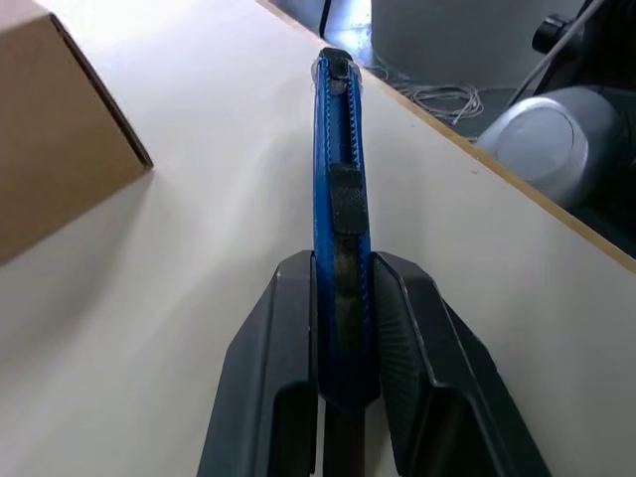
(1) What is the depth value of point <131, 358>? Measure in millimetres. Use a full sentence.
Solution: The distance from the camera to point <131, 358> is 108 millimetres.
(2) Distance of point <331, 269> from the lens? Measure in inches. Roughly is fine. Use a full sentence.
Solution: Looking through the camera, point <331, 269> is about 4 inches away.
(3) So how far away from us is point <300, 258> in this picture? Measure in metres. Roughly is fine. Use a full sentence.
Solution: The estimated depth of point <300, 258> from the camera is 0.09 metres.
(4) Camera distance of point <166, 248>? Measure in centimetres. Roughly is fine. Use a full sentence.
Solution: The distance from the camera to point <166, 248> is 13 centimetres.
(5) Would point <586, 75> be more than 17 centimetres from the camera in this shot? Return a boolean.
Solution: True
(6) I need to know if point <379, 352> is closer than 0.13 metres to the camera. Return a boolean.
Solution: True
